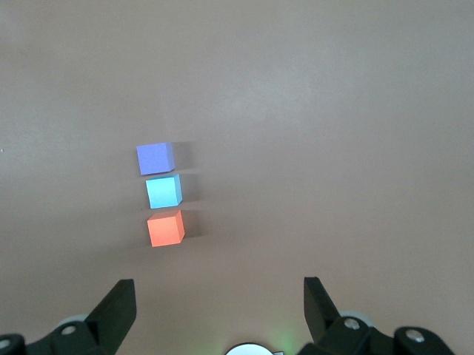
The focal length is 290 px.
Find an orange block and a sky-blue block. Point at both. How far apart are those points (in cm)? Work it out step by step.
Orange block: at (165, 225), depth ≈ 61.2 cm
Sky-blue block: at (164, 188), depth ≈ 60.5 cm
Difference in the image plane ≈ 7.8 cm
Depth difference = 61.2 − 60.5 = 0.7 cm
Total distance = √(difference in the image plane² + depth difference²) = √(7.8² + 0.7²) = 7.8 cm
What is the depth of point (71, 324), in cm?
11.0
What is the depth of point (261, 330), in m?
0.721
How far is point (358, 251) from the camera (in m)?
0.692
